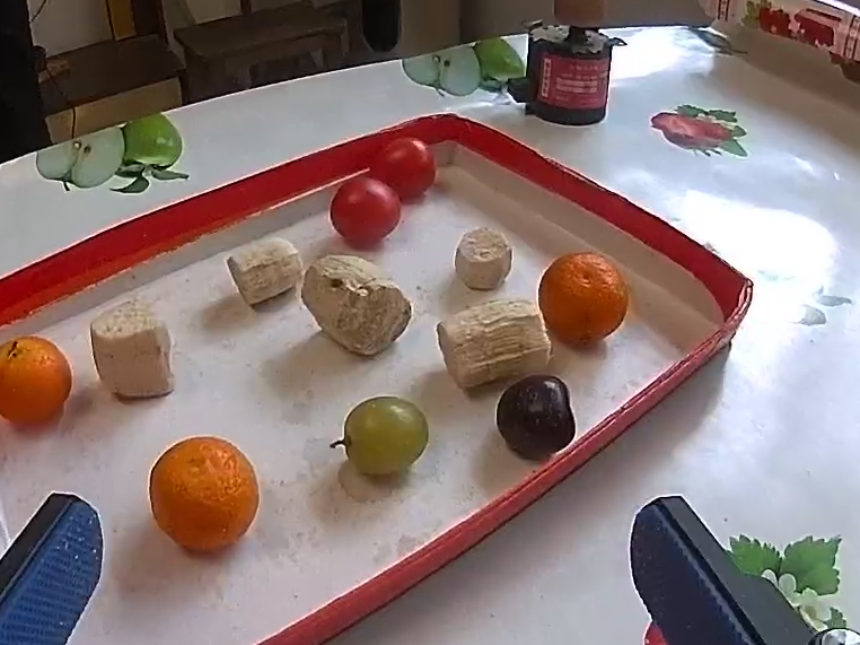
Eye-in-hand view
**How far is the tray located at (177, 633) from me, looking through this camera? I need it in cm. Reply in plain English.**
The estimated depth of the tray located at (177, 633) from the camera is 18.7 centimeters.

**How wide do my fingers need to spread to hold the green fruit located at (385, 438)? I need it in cm. Reply in plain English.**
Width-wise, the green fruit located at (385, 438) comes in at 2.8 centimeters.

**How far into the scene is the green fruit located at (385, 438), counting from the camera? I need it in cm. Reply in plain English.**
In this image, the depth of the green fruit located at (385, 438) is roughly 21.8 centimeters.

